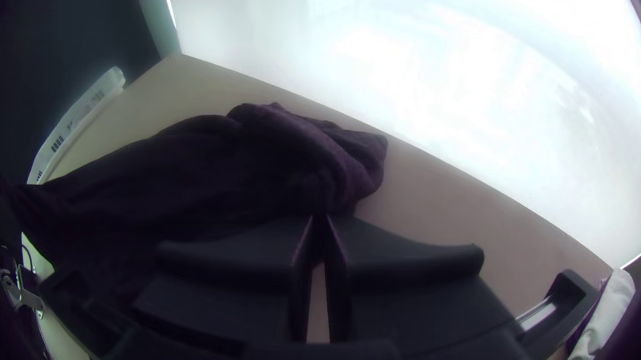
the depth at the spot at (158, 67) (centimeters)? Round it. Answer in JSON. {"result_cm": 45}
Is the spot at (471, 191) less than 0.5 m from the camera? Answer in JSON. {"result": true}
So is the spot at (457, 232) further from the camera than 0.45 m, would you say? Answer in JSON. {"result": false}
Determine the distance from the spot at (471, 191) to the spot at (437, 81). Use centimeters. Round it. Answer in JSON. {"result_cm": 19}
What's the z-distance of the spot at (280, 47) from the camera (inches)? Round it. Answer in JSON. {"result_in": 19}
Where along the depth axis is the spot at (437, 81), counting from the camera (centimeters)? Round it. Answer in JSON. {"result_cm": 32}
